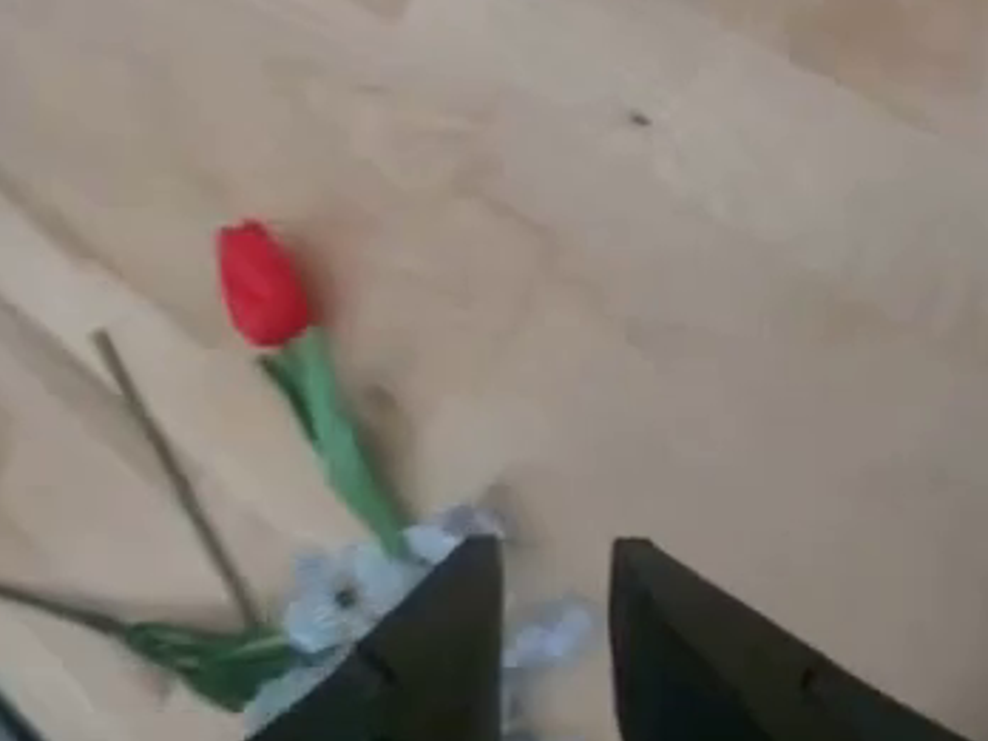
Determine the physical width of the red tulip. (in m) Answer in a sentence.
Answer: I'd put it at 0.026 metres.
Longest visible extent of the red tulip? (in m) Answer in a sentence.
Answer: I make the red tulip about 0.045 metres.
